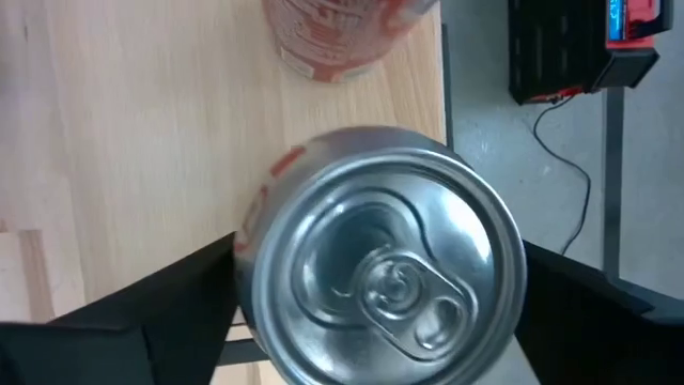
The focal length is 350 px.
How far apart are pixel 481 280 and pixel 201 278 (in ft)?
0.19

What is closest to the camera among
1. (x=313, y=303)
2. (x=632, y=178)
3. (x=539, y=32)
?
(x=313, y=303)

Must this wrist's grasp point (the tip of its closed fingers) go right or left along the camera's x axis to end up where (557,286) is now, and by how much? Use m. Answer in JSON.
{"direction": "right", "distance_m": 0.040}

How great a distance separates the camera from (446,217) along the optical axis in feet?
0.23

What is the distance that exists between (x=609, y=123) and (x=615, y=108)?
5.5 cm

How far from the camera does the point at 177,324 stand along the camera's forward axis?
0.07 meters

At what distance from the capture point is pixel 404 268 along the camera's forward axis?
0.216 feet

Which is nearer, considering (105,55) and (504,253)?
(504,253)

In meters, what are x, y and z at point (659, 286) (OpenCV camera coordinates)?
(1.208, 0.358, 1.292)

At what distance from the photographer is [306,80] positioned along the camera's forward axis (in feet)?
0.59

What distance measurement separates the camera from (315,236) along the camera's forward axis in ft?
0.22

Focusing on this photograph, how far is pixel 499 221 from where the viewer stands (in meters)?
0.07

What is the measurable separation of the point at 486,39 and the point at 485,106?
216 mm

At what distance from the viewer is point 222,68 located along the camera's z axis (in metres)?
0.17

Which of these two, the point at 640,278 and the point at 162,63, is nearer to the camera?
the point at 162,63

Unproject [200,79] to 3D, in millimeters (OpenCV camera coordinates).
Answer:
(-71, -56, 174)

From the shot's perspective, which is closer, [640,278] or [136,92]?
[136,92]

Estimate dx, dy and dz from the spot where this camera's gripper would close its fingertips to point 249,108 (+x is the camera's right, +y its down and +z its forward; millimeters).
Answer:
(-57, -61, 70)

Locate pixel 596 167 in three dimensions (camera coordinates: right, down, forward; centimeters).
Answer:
(90.9, -8.5, 121.1)

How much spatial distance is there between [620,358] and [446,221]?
0.04m

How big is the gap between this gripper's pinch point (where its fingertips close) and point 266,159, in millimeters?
95

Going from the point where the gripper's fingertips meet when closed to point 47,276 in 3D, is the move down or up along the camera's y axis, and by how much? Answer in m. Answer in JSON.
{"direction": "down", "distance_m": 0.058}

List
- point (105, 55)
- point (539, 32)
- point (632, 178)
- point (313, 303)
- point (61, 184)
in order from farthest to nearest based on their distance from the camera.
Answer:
point (632, 178) > point (539, 32) > point (61, 184) > point (105, 55) > point (313, 303)

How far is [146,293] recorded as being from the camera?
2.59 inches

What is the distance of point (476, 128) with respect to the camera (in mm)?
1133

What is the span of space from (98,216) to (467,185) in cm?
18.0

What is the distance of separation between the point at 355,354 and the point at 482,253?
0.03m
